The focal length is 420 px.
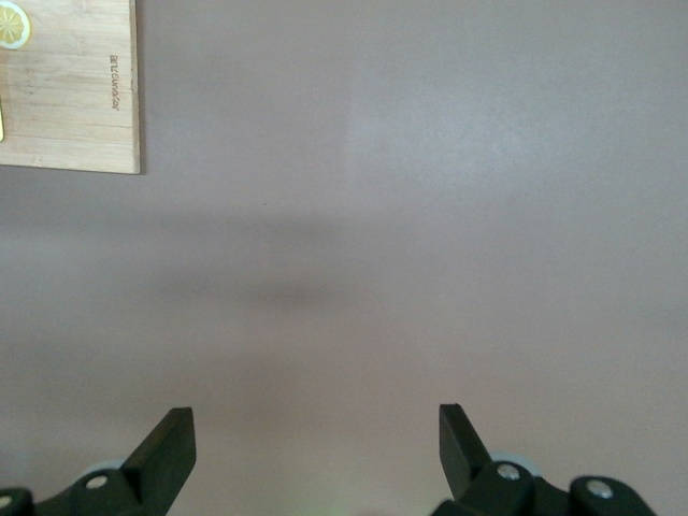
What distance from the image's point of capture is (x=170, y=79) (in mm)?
567

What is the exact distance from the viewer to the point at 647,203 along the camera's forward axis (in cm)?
54.4

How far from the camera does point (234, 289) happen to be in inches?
24.51

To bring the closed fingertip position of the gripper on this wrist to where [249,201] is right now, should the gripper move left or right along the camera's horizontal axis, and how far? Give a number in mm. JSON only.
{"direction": "left", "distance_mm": 127}

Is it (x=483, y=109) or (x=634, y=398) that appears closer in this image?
(x=483, y=109)

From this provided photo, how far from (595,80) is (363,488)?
0.682m

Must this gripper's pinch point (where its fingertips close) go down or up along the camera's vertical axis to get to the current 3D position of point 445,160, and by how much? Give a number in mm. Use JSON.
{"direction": "up", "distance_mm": 192}

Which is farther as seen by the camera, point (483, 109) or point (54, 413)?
point (54, 413)

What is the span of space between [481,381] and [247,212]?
0.423 metres

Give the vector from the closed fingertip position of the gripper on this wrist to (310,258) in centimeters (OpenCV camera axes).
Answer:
(-4.2, -6.1, 43.8)

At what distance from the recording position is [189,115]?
574mm

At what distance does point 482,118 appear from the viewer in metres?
0.541

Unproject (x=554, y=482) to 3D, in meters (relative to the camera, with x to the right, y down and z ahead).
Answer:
(0.323, 0.346, 0.640)

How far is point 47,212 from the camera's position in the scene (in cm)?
62.1

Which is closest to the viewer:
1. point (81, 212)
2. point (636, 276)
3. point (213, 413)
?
point (636, 276)

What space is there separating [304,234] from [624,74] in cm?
45.8

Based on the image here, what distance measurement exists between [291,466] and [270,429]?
7.4cm

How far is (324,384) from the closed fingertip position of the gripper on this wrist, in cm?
49.6

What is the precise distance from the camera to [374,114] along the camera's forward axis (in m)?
0.552

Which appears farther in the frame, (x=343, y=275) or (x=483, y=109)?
(x=343, y=275)

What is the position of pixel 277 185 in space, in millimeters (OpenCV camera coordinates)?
(-96, -104, 584)

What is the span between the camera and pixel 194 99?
0.569 metres

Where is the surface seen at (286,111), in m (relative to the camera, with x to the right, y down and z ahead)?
(-0.081, -0.201, 0.562)

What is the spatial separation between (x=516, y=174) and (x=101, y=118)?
1.870 feet

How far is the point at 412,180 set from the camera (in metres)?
0.566

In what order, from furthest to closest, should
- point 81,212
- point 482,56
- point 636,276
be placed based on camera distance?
point 81,212
point 636,276
point 482,56

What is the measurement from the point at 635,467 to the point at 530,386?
20.8 centimetres
